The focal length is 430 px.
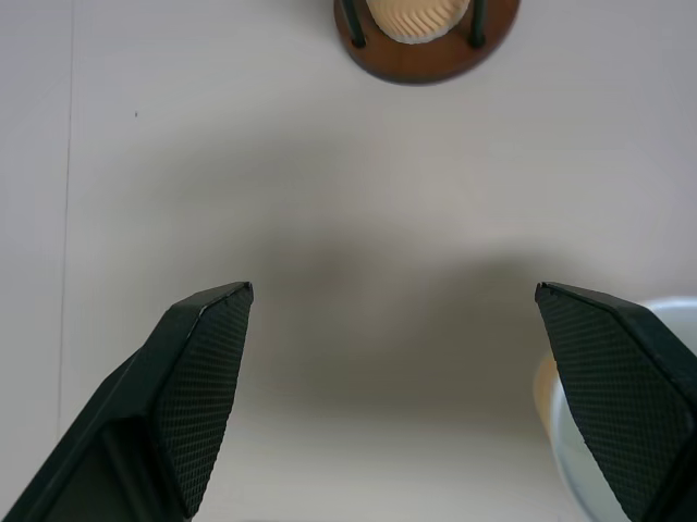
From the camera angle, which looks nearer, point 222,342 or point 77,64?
point 222,342

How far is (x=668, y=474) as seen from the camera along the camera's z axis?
6.1cm

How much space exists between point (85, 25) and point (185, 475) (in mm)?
353

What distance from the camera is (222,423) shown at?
3.25 inches

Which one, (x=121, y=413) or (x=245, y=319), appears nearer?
(x=121, y=413)

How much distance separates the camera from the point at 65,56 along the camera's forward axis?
0.303 m

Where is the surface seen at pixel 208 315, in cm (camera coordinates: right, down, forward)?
(-2.5, 0.9, 7.6)

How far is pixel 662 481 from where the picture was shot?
0.204 feet

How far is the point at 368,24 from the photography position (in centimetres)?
24.4

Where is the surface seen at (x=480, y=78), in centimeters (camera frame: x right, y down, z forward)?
(7.3, -10.3, 23.8)

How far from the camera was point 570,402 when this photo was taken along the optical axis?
8.8 cm

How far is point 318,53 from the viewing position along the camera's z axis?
25.6 cm

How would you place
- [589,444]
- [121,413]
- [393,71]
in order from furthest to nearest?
[393,71], [589,444], [121,413]

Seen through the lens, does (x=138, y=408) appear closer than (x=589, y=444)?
Yes

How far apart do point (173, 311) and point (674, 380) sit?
0.079 meters

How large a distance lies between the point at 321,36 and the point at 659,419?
0.855ft

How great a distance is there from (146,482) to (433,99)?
232 millimetres

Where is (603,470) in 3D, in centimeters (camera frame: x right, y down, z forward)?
(4.6, 3.7, 7.7)

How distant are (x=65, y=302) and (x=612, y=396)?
31.4cm

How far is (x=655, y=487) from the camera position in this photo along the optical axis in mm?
64

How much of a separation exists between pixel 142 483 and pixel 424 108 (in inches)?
9.00

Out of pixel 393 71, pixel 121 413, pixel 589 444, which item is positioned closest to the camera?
pixel 121 413

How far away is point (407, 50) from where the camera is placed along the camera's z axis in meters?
0.240
